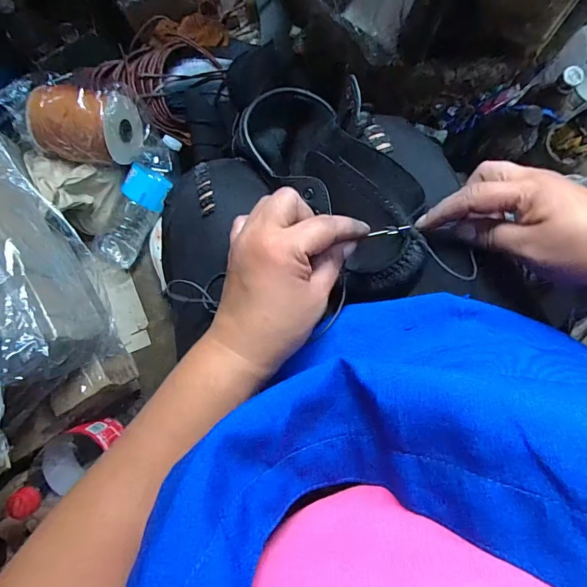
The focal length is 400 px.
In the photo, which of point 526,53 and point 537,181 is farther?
point 526,53

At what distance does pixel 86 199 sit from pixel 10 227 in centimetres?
20.4

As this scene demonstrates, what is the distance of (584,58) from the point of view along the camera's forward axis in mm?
619

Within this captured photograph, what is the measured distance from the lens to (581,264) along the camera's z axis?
24.3 centimetres

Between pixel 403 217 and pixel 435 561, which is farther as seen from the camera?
pixel 403 217

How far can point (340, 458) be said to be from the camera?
0.173m

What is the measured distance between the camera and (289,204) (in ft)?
0.855

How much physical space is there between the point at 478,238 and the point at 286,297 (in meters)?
0.155

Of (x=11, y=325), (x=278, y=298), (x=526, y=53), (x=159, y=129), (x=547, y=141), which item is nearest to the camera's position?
(x=278, y=298)

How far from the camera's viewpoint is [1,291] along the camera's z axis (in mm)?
381

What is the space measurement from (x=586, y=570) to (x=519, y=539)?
18 millimetres

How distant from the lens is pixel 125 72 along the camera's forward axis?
26.56 inches

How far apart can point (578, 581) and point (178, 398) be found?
196mm

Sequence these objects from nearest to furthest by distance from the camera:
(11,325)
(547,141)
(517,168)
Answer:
(517,168)
(11,325)
(547,141)

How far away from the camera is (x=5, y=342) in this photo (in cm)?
36.4

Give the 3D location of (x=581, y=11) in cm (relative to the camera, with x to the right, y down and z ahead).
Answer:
(33.9, -33.2, 46.9)

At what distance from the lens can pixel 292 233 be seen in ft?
0.798

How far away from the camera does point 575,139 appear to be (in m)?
0.621

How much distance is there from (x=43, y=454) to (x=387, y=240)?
54.1 centimetres

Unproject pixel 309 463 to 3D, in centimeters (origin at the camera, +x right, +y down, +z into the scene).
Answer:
(0.7, 7.3, 17.0)

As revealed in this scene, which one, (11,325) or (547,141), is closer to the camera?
(11,325)

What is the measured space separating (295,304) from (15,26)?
0.802 metres

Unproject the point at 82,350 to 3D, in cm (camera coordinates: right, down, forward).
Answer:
(-26.9, 7.2, 50.7)
